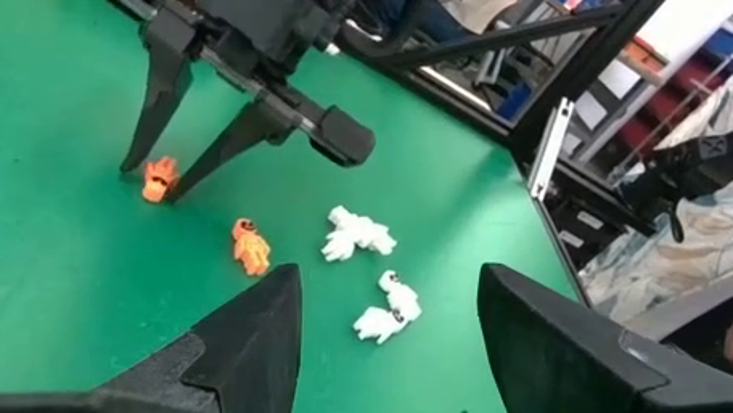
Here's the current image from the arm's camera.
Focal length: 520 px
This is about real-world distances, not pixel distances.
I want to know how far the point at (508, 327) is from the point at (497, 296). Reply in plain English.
The point at (508, 327) and the point at (497, 296) are 0.7 centimetres apart.

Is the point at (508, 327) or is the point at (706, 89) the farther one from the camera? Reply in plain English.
Comparing how far the point at (508, 327) and the point at (706, 89) are from the camera, the farther is the point at (706, 89).

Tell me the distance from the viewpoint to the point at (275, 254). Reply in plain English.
Along the camera's viewing axis, the point at (275, 254) is 32.7 centimetres out.

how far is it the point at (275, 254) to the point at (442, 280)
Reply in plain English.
The vector from the point at (275, 254) to the point at (442, 280) has a length of 15.2 centimetres.

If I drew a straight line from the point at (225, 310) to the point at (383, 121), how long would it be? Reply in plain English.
The distance of the point at (225, 310) from the point at (383, 121) is about 53.4 centimetres.

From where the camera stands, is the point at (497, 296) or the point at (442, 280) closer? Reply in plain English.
Comparing the point at (497, 296) and the point at (442, 280), the smaller distance from the camera belongs to the point at (497, 296).

